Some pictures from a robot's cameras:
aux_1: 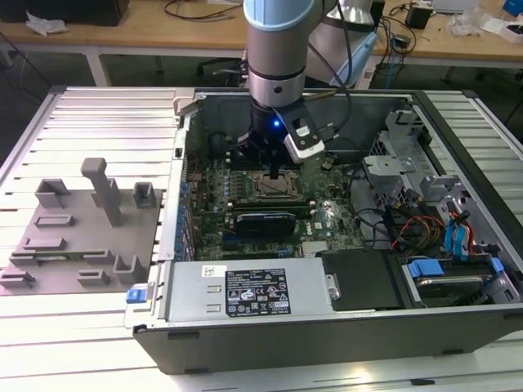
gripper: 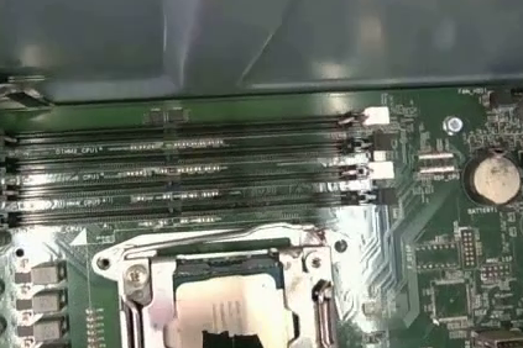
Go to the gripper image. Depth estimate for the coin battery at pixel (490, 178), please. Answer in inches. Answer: 7.9 inches
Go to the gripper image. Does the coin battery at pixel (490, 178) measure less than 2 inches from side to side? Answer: Yes
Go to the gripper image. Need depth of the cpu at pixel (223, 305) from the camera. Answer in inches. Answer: 7.4 inches
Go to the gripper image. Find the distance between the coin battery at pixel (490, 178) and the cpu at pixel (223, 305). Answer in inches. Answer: 4.8 inches
